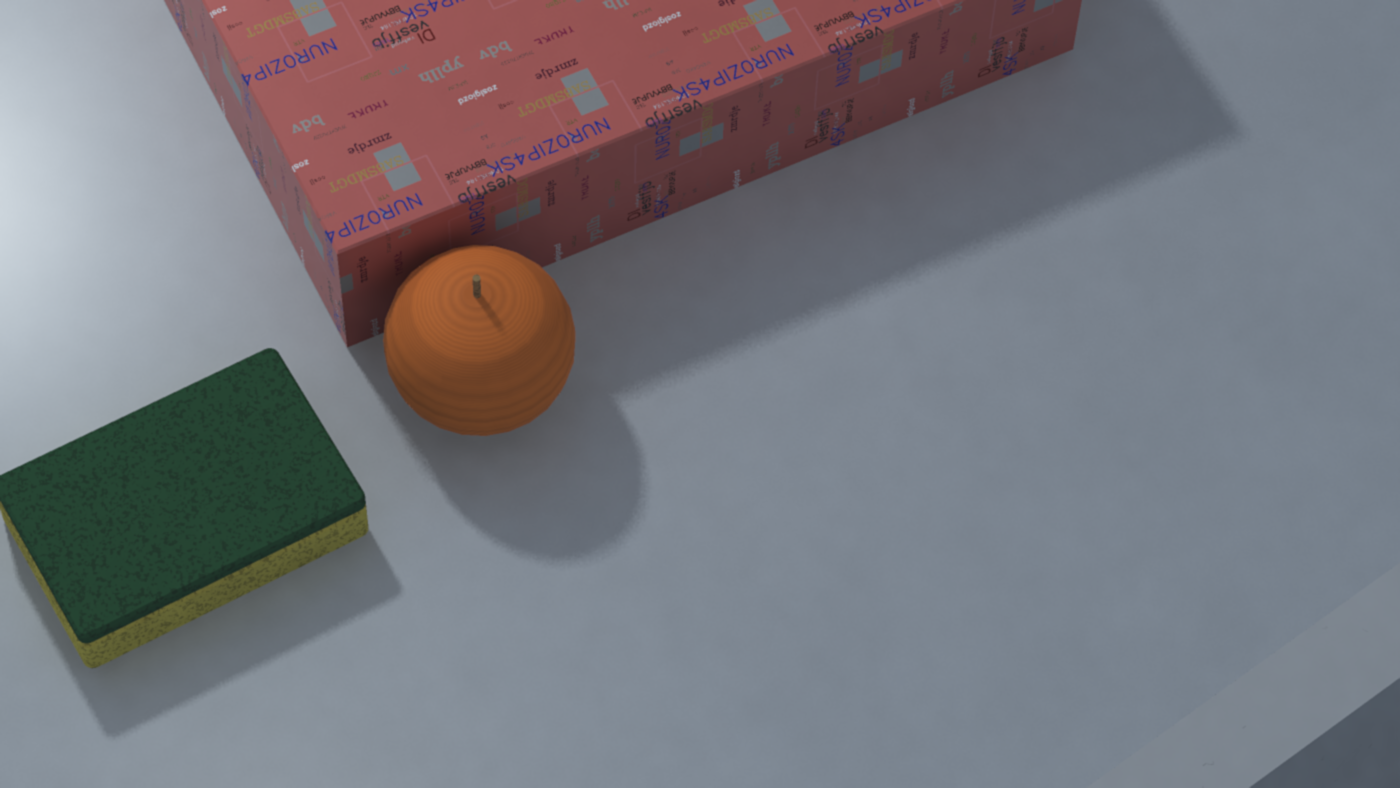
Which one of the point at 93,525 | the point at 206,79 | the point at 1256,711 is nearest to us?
the point at 1256,711

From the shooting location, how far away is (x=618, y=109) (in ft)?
4.218

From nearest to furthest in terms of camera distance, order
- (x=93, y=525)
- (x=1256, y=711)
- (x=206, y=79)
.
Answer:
(x=1256, y=711) < (x=93, y=525) < (x=206, y=79)

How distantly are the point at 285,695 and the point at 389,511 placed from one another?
0.234 feet

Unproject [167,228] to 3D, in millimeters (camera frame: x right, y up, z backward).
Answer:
(-176, 55, -1329)

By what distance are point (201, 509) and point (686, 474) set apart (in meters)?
0.156

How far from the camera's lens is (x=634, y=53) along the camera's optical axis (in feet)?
4.254

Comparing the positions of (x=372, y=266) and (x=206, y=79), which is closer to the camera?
(x=372, y=266)

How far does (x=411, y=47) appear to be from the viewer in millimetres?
1296

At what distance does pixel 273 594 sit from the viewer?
4.143 feet

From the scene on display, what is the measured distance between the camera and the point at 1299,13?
138.2 cm

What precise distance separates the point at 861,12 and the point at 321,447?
22.6cm

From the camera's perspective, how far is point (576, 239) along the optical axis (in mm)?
1319

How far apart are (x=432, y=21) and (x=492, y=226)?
0.233 feet

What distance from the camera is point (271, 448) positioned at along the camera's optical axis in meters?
1.261

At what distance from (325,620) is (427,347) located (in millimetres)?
92

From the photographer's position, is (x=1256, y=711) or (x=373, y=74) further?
(x=373, y=74)

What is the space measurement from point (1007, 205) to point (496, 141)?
0.589 ft

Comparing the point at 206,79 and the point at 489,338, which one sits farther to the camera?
the point at 206,79

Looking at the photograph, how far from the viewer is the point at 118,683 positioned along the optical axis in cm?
124.6

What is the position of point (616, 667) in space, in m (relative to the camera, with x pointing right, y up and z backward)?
(-0.026, -0.085, -1.253)

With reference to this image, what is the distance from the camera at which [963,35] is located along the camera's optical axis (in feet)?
4.360

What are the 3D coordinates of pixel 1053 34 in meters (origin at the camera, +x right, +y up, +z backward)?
(0.119, 0.121, -1.357)
